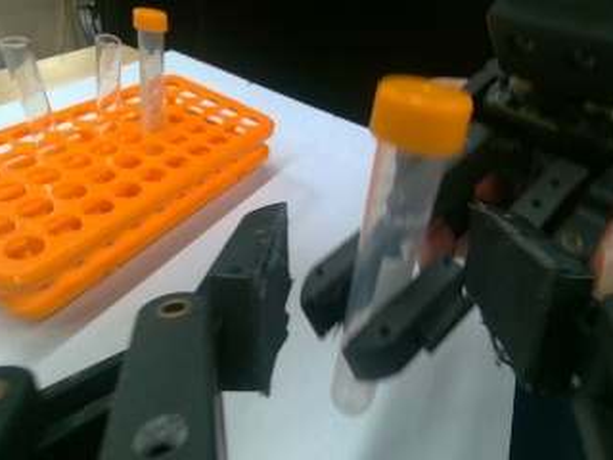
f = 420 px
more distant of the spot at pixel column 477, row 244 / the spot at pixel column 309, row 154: the spot at pixel column 309, row 154
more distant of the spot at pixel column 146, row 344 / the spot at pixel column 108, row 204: the spot at pixel column 108, row 204
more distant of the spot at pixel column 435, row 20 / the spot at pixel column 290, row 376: the spot at pixel column 435, row 20
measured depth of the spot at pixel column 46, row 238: 23.5 cm
